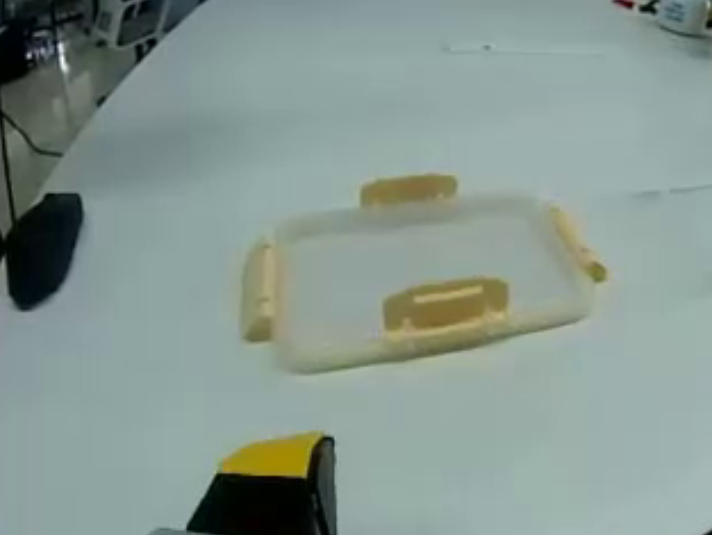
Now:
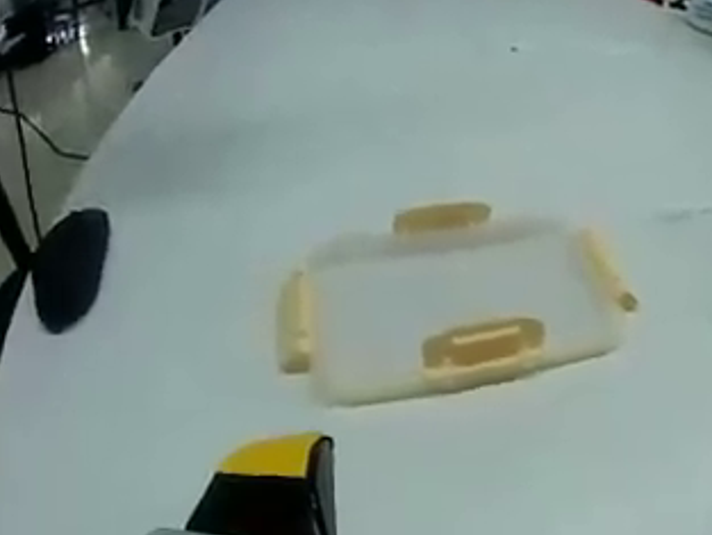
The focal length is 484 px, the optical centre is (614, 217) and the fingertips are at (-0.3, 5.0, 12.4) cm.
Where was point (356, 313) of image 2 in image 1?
[321, 282]
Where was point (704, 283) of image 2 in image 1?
[675, 256]
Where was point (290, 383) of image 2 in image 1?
[252, 351]
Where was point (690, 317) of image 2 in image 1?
[662, 288]
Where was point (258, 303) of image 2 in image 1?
[224, 275]
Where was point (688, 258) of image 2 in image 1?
[658, 233]
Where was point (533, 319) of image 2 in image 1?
[496, 280]
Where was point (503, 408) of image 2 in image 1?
[469, 375]
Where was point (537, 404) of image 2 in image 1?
[505, 372]
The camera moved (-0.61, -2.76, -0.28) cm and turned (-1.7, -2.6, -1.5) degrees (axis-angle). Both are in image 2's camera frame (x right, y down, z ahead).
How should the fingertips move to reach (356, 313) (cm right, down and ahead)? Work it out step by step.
Match in image 1: (321, 282)
Lens distortion: too large to triangulate
Depth ~ 23.2 cm
Right of the camera ~ -13.9 cm
Down from the camera ~ 5.2 cm
From the fingertips = (right, down, depth) - fingertips = (-13.9, 5.2, 23.2) - (-0.3, 5.0, 12.4) = (-13.6, 0.2, 10.8) cm
Between the fingers? no
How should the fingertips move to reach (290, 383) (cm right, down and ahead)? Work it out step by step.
Match in image 1: (252, 351)
Lens distortion: too large to triangulate
Depth ~ 18.6 cm
Right of the camera ~ -15.8 cm
Down from the camera ~ 8.1 cm
From the fingertips = (right, down, depth) - fingertips = (-15.8, 8.1, 18.6) - (-0.3, 5.0, 12.4) = (-15.5, 3.1, 6.2) cm
Between the fingers? no
